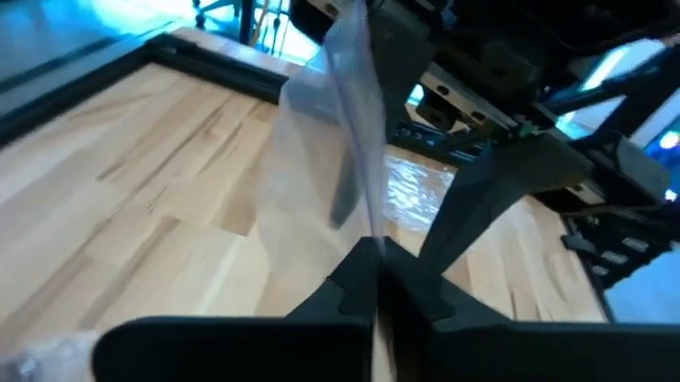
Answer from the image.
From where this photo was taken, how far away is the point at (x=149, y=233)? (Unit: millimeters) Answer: 339 millimeters
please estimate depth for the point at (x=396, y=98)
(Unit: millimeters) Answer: 134 millimeters
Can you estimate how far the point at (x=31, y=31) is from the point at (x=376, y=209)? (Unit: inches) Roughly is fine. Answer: 108 inches
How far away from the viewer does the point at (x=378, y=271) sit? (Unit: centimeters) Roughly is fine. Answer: 8 centimeters
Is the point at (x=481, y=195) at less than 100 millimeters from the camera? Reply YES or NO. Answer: NO
